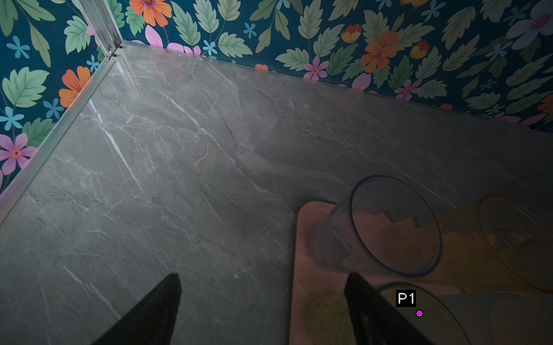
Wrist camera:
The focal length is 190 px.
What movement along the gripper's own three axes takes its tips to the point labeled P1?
Right: 11.6 cm, down: 6.4 cm and forward: 2.2 cm
